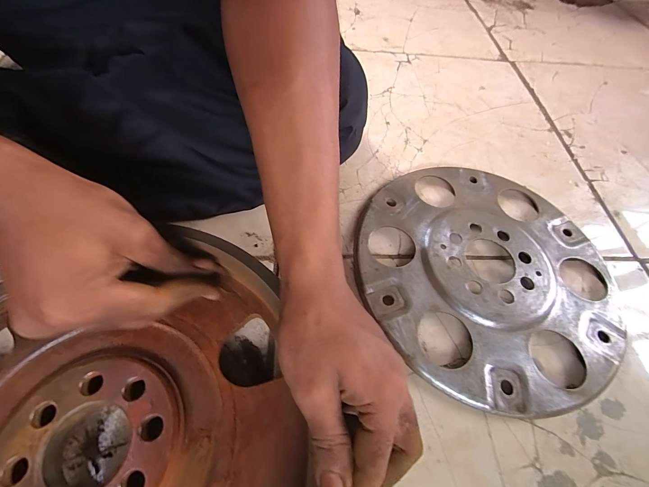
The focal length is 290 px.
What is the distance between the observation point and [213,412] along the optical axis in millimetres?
206

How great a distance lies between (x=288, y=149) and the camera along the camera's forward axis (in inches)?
7.49

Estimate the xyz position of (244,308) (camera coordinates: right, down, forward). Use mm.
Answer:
(-66, 54, 244)

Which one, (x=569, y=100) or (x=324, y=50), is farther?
(x=569, y=100)

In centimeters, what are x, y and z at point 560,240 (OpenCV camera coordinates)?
(26.0, -0.4, 32.3)

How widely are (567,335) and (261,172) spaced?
303 millimetres

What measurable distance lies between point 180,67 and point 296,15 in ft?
0.338

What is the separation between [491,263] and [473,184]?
10.6 centimetres

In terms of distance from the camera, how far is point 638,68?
1.823ft

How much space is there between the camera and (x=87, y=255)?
16.7cm

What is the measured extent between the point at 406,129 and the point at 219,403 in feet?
1.278

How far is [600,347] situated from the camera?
261 mm

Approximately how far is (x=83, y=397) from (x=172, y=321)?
70 mm

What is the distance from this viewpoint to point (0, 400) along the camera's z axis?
0.656ft

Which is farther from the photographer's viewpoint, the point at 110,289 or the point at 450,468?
the point at 450,468

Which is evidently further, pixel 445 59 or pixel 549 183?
pixel 445 59

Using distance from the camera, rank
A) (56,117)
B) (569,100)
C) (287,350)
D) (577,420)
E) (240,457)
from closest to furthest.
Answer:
(287,350)
(240,457)
(577,420)
(56,117)
(569,100)

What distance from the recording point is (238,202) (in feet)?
1.037

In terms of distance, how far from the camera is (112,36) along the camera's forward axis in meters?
0.246

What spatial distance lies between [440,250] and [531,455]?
0.574ft

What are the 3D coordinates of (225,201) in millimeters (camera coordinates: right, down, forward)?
(-105, -45, 311)

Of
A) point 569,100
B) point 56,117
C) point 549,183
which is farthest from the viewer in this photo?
point 569,100

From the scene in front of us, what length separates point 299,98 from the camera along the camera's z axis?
19.1 cm
